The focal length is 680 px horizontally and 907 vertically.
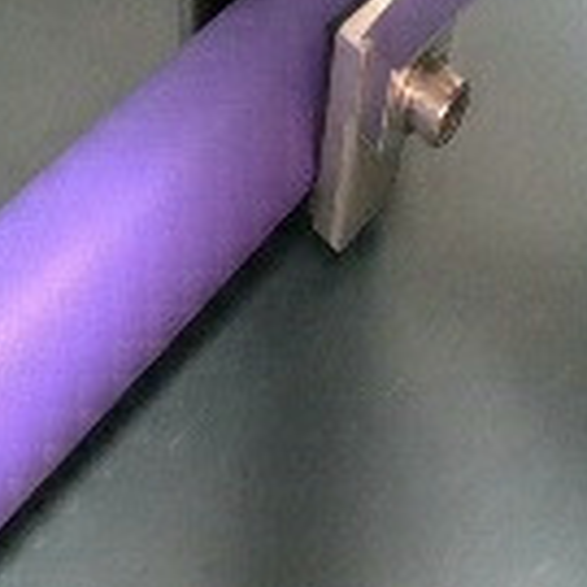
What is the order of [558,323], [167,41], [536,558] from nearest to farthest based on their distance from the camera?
[536,558]
[558,323]
[167,41]

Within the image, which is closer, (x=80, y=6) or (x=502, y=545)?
(x=502, y=545)

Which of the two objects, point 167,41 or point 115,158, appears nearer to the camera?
point 115,158

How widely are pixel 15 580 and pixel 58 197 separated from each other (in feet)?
0.173

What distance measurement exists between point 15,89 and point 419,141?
0.101m

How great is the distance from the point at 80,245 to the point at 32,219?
1.0 cm

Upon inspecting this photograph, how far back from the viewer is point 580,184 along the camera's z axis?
0.159 meters

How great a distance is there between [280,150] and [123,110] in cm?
3.3

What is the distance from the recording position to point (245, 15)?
0.147 metres

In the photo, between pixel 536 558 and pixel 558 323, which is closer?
pixel 536 558

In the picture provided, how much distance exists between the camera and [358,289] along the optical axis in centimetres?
14.5

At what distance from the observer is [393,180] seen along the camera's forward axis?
0.159 metres

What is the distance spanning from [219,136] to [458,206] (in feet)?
0.182

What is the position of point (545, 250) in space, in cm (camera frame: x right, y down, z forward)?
(5.4, -0.7, 15.1)

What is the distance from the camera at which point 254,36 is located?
144 mm

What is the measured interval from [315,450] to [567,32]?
0.112m

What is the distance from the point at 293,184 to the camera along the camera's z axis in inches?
6.01

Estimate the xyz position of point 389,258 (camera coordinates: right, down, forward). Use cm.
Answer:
(2.0, -0.6, 14.8)

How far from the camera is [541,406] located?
0.135 m

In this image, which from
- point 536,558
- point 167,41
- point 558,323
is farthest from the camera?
point 167,41

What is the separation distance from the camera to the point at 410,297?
144mm

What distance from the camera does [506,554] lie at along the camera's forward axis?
12.2 cm

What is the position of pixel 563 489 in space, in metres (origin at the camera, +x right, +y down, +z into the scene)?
(0.049, 0.027, 0.128)
